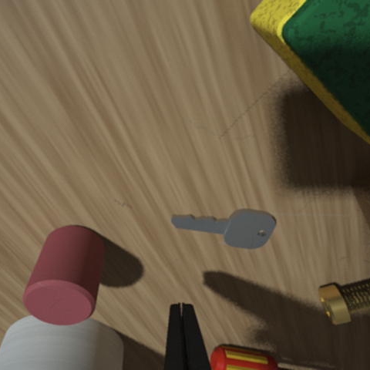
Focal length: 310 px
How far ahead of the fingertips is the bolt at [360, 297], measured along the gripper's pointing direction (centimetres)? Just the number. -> 2.2
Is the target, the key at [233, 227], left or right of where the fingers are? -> right
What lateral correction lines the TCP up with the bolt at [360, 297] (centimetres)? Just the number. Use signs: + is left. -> -9.2
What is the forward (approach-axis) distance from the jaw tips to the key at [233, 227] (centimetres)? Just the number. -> 2.5
